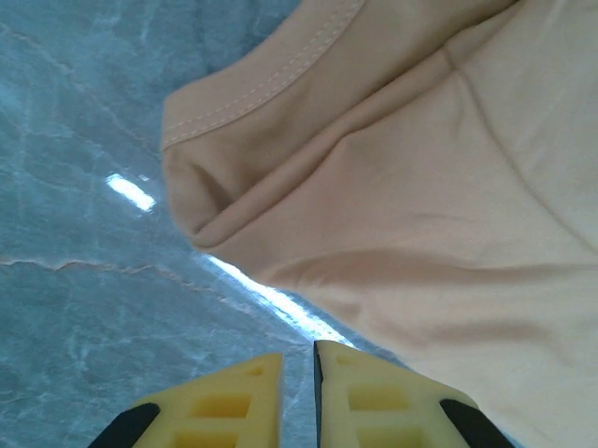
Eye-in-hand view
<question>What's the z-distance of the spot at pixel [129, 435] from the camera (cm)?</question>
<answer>about 5.5 cm</answer>
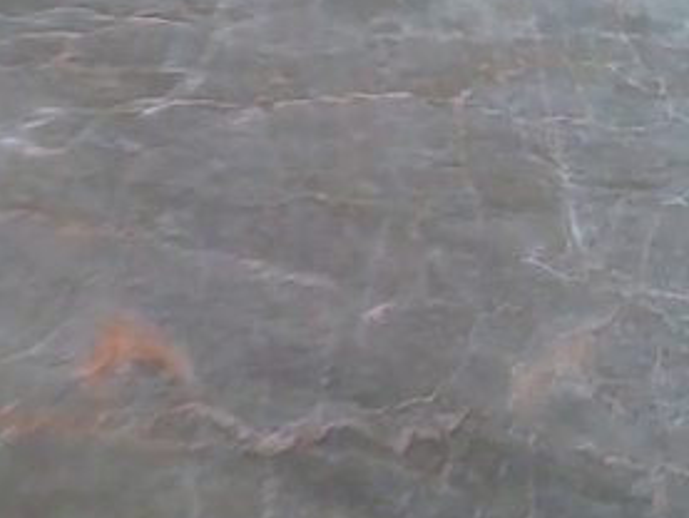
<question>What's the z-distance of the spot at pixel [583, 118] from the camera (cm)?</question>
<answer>about 20.8 cm</answer>
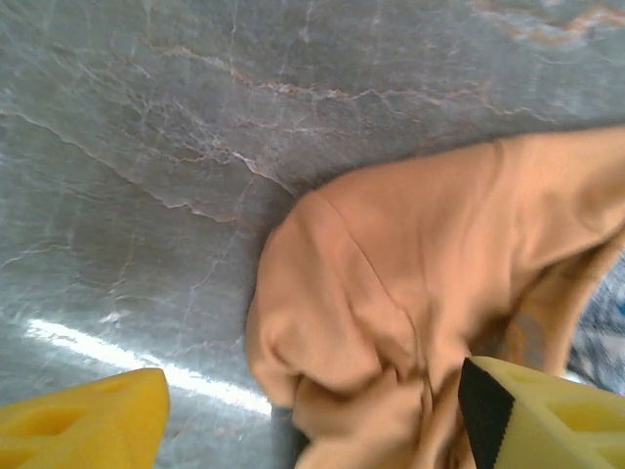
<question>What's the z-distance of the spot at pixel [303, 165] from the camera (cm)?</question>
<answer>about 12.7 cm</answer>
